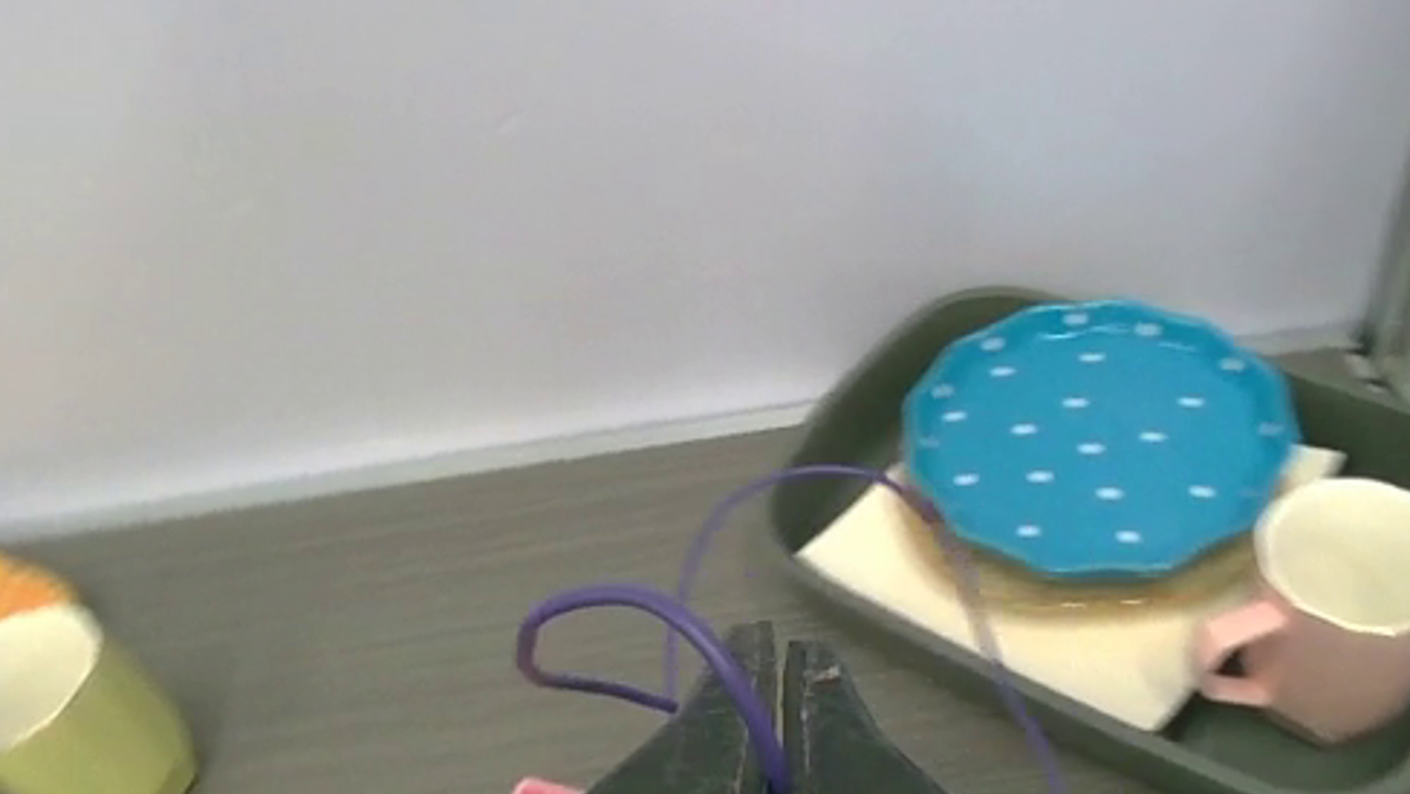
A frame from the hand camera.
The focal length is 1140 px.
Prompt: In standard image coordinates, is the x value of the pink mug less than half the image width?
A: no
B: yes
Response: A

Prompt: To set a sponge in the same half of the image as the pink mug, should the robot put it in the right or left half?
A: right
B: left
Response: A

